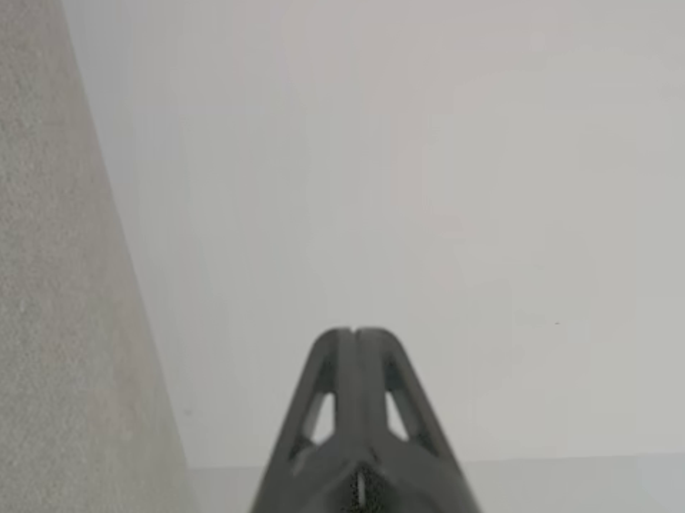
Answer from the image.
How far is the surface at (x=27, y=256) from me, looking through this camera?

0.289m.

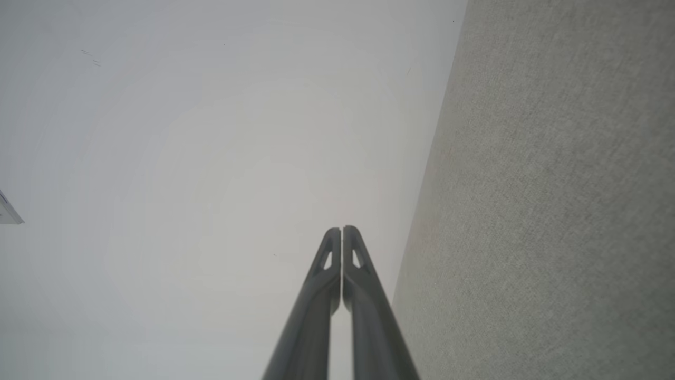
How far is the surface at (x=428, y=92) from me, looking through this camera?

0.543m.

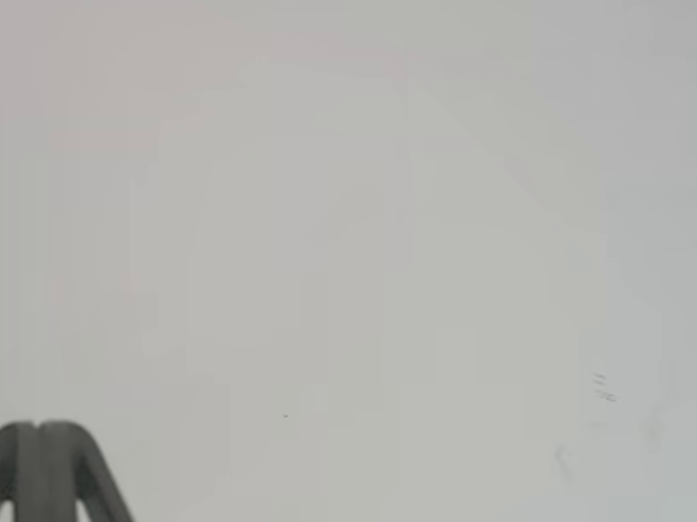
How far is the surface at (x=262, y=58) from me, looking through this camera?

0.469m.

